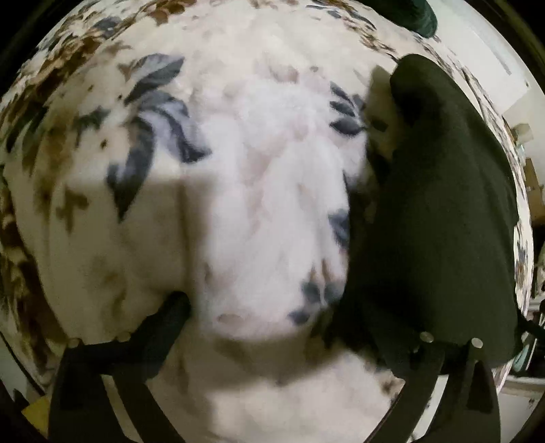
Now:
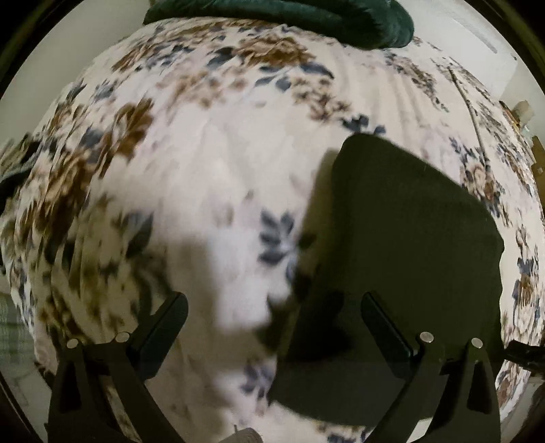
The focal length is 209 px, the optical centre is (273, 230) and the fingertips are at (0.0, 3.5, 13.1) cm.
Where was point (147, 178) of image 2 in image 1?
[182, 34]
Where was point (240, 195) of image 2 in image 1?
[304, 65]
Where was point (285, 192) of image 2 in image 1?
[352, 78]
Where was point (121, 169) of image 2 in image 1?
[148, 27]
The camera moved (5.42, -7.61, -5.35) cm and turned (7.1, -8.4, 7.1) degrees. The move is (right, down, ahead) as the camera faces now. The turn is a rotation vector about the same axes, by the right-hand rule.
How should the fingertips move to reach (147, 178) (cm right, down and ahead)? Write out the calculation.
In image 1: (182, 34)
Lens distortion: too large to triangulate
Estimated depth ~ 17.5 cm
Right of the camera ~ -12.5 cm
Down from the camera ~ -5.2 cm
Offset = (right, down, depth) - fingertips = (-12.5, -5.2, 17.5) - (0.0, 3.5, 13.1) = (-12.5, -8.7, 4.4) cm
Between the fingers? no
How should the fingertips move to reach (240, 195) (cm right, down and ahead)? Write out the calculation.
In image 1: (304, 65)
Lens distortion: too large to triangulate
Estimated depth ~ 17.7 cm
Right of the camera = (x - centre x) * depth / focal length = (240 - 273) * 17.7 / 209 = -2.8 cm
Down from the camera = (y - centre y) * depth / focal length = (195 - 230) * 17.7 / 209 = -3.0 cm
Offset = (right, down, depth) - fingertips = (-2.8, -3.0, 17.7) - (0.0, 3.5, 13.1) = (-2.8, -6.5, 4.6) cm
Between the fingers? no
